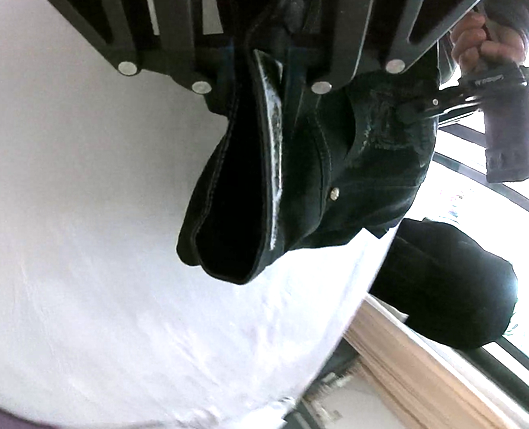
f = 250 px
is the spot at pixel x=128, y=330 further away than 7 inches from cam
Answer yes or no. Yes.
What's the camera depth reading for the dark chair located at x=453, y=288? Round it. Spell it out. Thirty-two inches.
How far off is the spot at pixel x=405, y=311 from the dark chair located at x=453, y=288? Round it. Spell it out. Twelve inches.
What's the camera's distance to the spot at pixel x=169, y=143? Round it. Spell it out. Seven inches.
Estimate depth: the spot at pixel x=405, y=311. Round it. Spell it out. Forty-one inches.
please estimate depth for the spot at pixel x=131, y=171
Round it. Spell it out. Seven inches.
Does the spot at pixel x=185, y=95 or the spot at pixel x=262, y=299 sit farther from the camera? The spot at pixel x=262, y=299.
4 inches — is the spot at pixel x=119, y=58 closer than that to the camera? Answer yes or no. Yes.
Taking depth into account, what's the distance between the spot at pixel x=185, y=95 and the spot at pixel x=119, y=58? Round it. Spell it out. Five inches.
